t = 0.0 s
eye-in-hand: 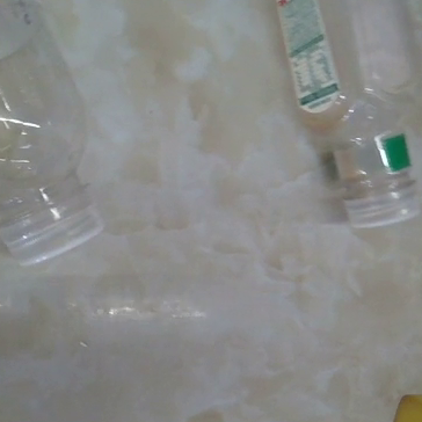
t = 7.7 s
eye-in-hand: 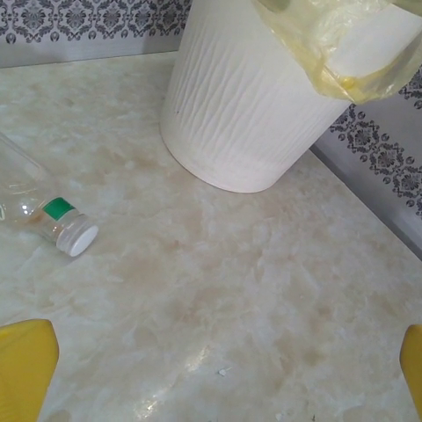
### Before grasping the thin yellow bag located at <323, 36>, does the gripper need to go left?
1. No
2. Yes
1

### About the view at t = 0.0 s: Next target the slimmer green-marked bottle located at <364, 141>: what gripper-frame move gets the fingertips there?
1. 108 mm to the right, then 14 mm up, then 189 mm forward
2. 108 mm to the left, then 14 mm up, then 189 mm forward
1

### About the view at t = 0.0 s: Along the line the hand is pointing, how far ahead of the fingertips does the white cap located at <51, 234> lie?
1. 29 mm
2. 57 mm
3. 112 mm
3

